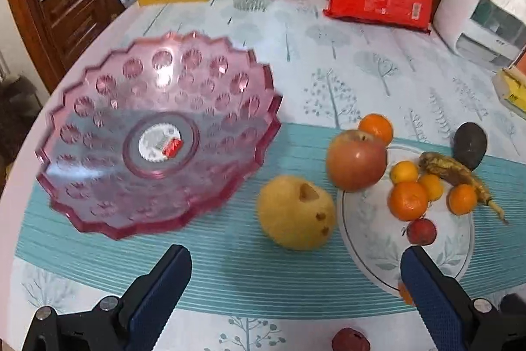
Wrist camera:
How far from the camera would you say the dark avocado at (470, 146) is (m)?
About 0.319 meters.
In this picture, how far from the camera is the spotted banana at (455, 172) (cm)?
About 30.3 centimeters.
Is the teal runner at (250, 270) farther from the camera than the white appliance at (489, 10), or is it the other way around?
The white appliance.
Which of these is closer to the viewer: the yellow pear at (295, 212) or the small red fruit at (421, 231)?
The yellow pear.
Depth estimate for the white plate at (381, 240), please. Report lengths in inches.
About 10.7 inches.
